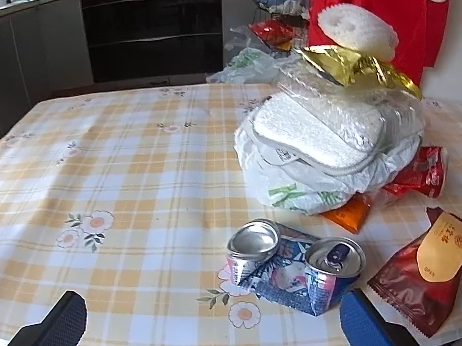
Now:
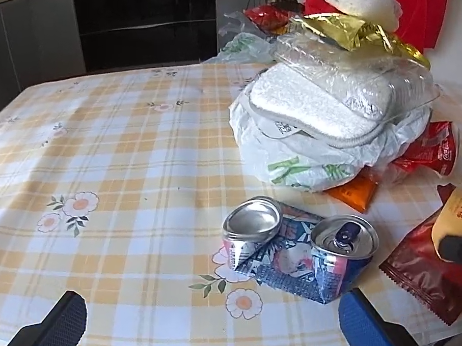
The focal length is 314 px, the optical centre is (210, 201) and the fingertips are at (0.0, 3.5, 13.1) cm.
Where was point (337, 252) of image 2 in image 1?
[328, 270]
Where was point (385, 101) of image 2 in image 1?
[376, 132]
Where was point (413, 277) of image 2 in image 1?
[398, 293]
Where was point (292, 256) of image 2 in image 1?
[288, 274]
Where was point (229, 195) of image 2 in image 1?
[233, 217]
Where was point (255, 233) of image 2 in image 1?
[256, 253]
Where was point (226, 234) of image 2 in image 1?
[230, 253]
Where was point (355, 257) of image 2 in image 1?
[343, 276]
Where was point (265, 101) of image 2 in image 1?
[267, 129]
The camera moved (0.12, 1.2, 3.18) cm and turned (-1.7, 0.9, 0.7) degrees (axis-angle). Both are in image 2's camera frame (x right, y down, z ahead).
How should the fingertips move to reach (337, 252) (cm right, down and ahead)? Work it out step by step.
In image 1: (328, 270)
Lens distortion: significant, but it mostly cancels in the depth
Without the rotation = (328, 270) rotated by (1.7, -0.9, -0.7) degrees = (322, 259)
Shift in x = 322 - 337 = -15 px
Pixels from centre = 322 - 210 = 112 px
Depth = (focal length · move right - pixels from centre · move ahead) / shift = (314 · 0.12 - 112 · 3.18) / (-15) = (37.68 - 356.16) / (-15) = -318.48 / (-15) = 21.2 cm
Right of the camera ≈ 9.2 cm
Down from the camera ≈ 3.6 cm
Offset = (right, down, depth) - fingertips = (9.2, 3.6, 21.2) - (0.0, 3.5, 13.1) = (9.2, 0.1, 8.1) cm
Would closing now pinch that exact spot? no
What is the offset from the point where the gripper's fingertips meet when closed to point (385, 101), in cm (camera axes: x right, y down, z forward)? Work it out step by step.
In image 1: (376, 132)
Lens distortion: too large to triangulate
Depth ≈ 23.1 cm
Right of the camera ≈ 15.1 cm
Down from the camera ≈ -8.7 cm
Offset = (right, down, depth) - fingertips = (15.1, -8.7, 23.1) - (0.0, 3.5, 13.1) = (15.1, -12.2, 10.0) cm
Would closing now pinch that exact spot? no
